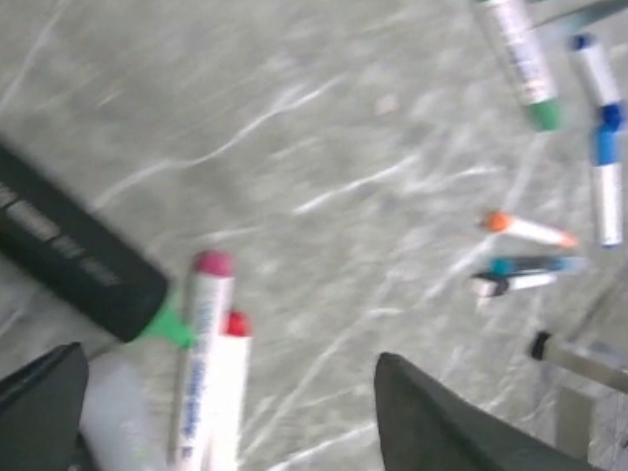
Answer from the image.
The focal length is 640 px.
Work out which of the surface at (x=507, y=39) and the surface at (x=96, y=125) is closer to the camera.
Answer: The surface at (x=96, y=125).
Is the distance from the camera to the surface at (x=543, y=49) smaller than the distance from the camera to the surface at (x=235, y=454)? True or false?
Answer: False.
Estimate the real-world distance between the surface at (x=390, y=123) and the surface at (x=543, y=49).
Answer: 14.0 centimeters.
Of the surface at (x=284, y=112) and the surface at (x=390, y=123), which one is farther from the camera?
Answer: The surface at (x=390, y=123).
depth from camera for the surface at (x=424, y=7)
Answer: 29.0 centimeters.
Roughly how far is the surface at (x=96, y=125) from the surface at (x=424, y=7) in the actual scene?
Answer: 16.6 centimeters.
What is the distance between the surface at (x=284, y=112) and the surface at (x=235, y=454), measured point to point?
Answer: 14.7 centimeters.
